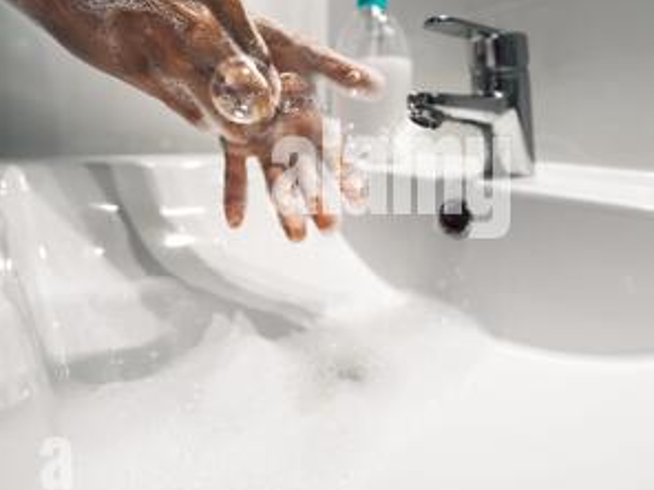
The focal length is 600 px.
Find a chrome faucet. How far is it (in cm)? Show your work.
Pixel: (487, 96)
Opposite edges: (465, 20), (511, 175)
Size in the image = √((511 − 465)² + (175 − 20)²) = 162 px
True size ≈ 13.6 cm
Distance from the camera = focal length × true size ÷ size in the image = 600 × 13.6 ÷ 162 = 50.4 cm
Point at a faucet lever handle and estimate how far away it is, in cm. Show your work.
Pixel: (484, 47)
Opposite edges: (429, 18), (526, 67)
Size in the image = √((526 − 429)² + (67 − 18)²) = 109 px
True size ≈ 9.1 cm
Distance from the camera = focal length × true size ÷ size in the image = 600 × 9.1 ÷ 109 = 50.1 cm
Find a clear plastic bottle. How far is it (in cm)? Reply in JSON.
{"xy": [378, 56], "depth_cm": 68.3}
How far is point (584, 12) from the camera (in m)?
0.534
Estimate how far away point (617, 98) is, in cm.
51.7
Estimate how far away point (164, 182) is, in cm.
56.0
